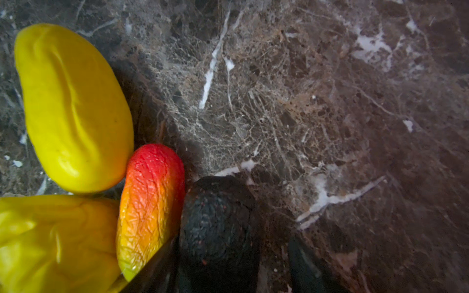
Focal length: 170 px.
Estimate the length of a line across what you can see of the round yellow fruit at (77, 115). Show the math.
True size ≈ 10.7 cm
Edges: (62, 27), (91, 192)
Apparent size = √((91 - 62)² + (192 - 27)²) = 168 px
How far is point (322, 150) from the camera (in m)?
0.122
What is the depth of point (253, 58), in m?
0.134
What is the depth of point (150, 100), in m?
0.137
